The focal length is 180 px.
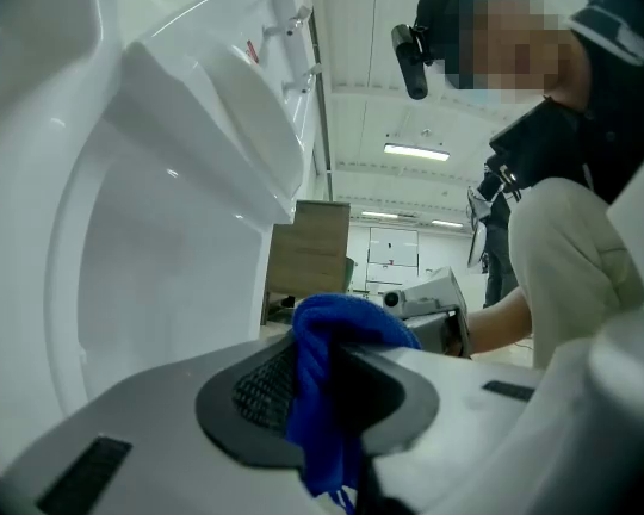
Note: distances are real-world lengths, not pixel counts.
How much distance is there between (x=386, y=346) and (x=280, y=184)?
0.21 meters

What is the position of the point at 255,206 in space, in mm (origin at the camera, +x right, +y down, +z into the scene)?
(-88, -68, 224)

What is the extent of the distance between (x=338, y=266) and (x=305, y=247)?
202 mm

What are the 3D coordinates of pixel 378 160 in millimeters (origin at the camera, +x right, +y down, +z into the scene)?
(1005, -1673, 2820)

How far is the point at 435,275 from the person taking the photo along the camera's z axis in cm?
19.0

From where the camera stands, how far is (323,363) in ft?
0.34

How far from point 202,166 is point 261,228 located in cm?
15.8

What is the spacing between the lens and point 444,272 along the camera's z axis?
18.5 cm

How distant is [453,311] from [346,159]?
3320 millimetres

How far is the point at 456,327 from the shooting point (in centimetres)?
15.3

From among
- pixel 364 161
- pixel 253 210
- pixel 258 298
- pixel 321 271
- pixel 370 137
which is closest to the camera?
pixel 253 210

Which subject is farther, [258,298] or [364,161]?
[364,161]

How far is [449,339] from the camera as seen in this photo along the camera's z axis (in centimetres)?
15.2

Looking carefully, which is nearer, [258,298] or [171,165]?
[171,165]

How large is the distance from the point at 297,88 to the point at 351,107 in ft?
7.87

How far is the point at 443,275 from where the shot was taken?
175mm

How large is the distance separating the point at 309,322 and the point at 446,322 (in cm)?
13.9

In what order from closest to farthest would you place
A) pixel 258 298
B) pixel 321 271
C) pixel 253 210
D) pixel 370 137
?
pixel 253 210 → pixel 258 298 → pixel 321 271 → pixel 370 137

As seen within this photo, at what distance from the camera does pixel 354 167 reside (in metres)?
3.06

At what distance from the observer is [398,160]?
8.935 feet

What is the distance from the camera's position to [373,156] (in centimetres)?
276.0

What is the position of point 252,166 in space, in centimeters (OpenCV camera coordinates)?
(-6.5, -8.6, 15.0)

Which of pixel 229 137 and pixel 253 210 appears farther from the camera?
pixel 253 210
